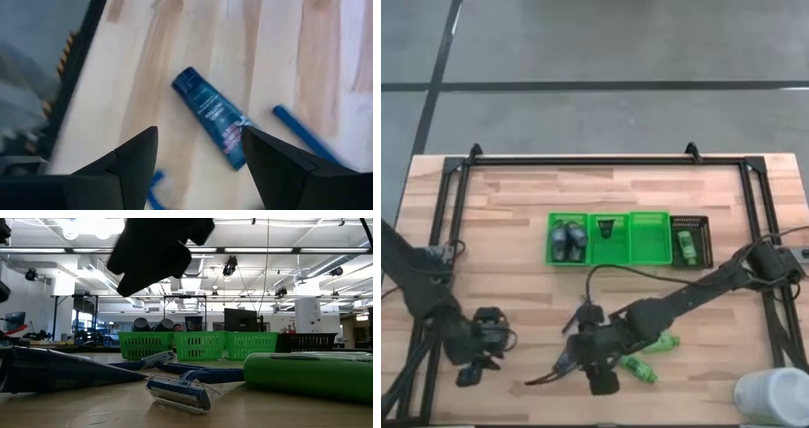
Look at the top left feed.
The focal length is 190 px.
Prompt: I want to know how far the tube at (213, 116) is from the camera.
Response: 0.179 meters

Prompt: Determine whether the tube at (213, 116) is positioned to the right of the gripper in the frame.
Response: yes

